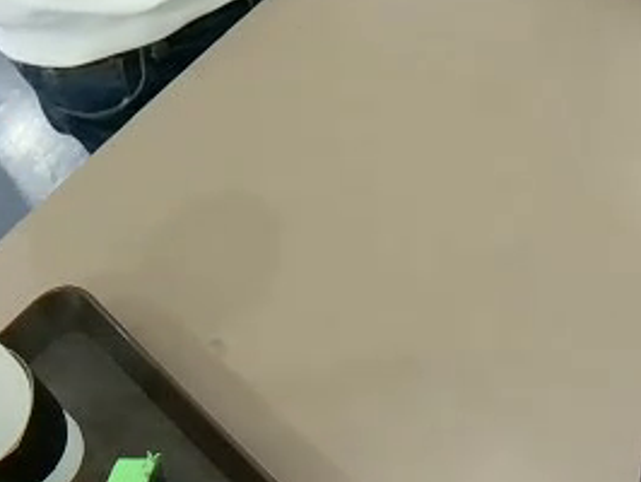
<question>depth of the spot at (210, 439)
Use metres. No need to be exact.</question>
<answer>0.51 metres</answer>
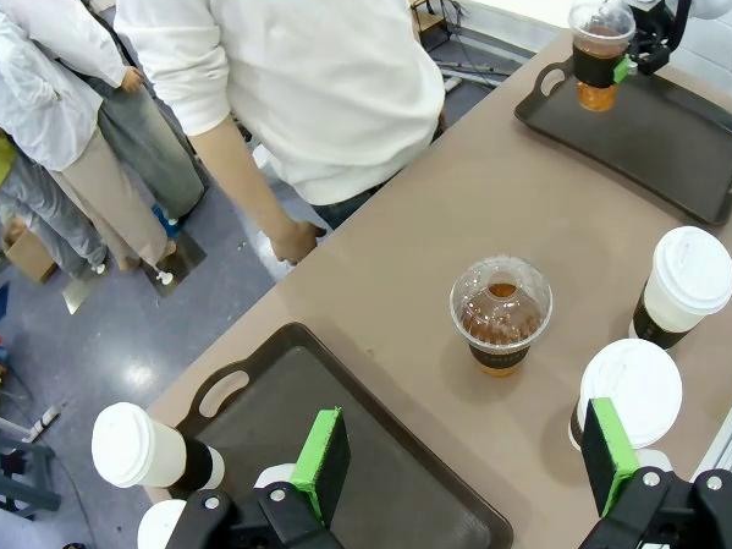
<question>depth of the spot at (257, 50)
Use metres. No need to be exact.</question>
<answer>0.51 metres</answer>
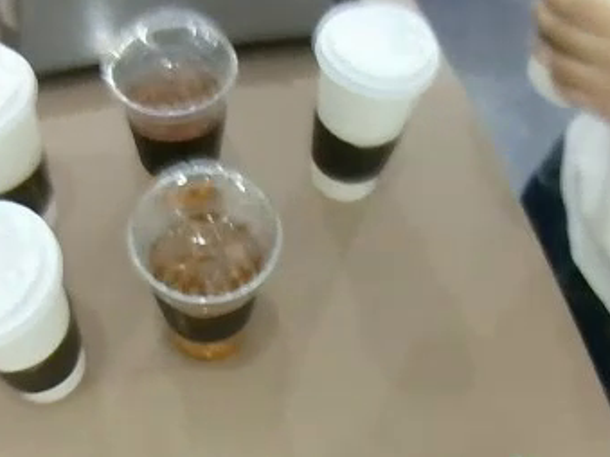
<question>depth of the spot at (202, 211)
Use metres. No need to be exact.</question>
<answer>0.37 metres</answer>
